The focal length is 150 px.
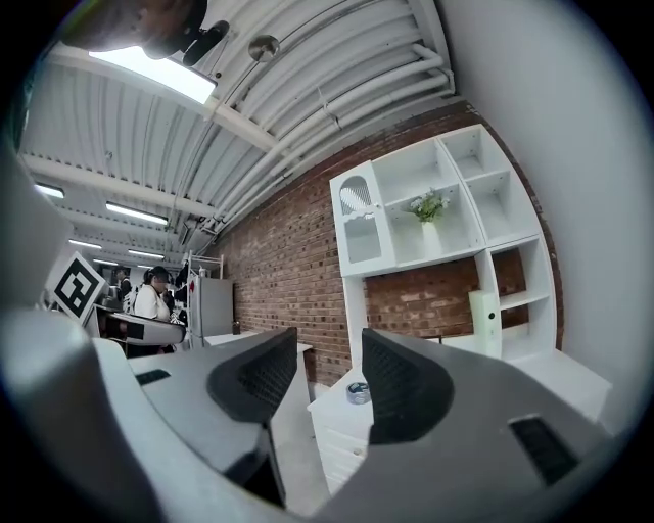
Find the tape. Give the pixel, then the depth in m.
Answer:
(357, 392), 0.464 m

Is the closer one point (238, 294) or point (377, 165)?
point (377, 165)

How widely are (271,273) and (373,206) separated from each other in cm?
144.1

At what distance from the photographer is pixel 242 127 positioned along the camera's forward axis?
117.6 cm

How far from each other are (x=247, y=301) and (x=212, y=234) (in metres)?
2.167

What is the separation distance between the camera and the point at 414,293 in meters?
0.905

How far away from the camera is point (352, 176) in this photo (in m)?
0.906

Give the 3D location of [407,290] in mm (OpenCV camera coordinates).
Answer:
(515, 224, 934)

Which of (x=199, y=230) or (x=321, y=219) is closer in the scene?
(x=321, y=219)

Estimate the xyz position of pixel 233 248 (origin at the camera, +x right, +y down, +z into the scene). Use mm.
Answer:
(-1761, -144, 2606)

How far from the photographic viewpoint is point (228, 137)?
1.390 m

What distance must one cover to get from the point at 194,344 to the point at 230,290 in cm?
108.0

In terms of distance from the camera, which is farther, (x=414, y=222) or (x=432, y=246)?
(x=414, y=222)

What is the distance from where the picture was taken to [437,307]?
809 millimetres

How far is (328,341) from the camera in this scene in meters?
1.209

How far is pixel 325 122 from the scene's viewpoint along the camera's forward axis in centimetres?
117.4

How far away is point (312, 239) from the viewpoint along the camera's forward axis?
1.476 meters

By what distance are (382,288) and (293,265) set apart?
927mm
